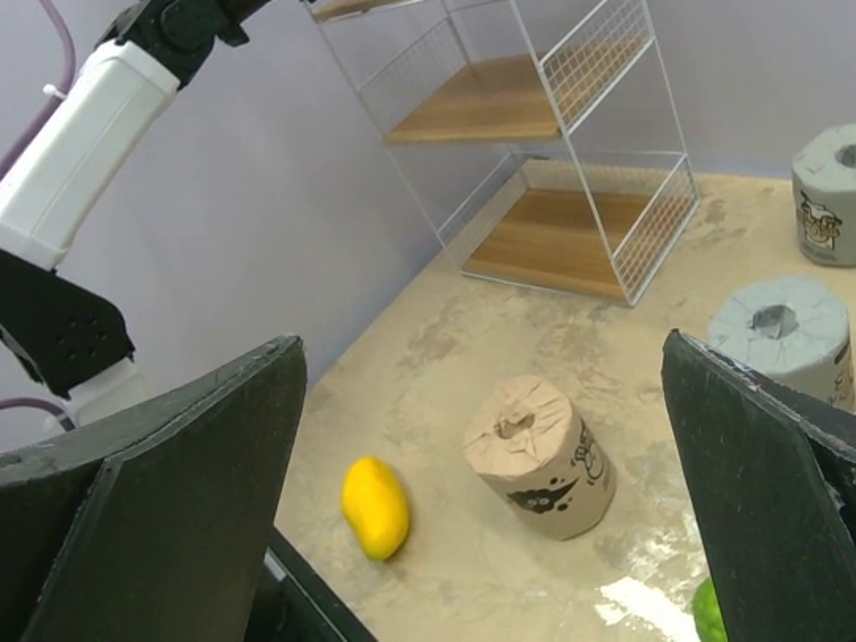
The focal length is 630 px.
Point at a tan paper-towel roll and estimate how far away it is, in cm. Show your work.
Pixel: (531, 447)
Edges: (488, 401), (602, 516)
Span in pixels = √((602 − 488)² + (516 − 401)²) = 162 px
Physical span ≈ 14.6 cm
Distance from the camera = focal length × physical span ÷ span in pixels = 630 × 14.6 ÷ 162 = 56.8 cm
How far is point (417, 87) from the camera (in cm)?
87.8
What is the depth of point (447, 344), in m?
0.844
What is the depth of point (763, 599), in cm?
9.4
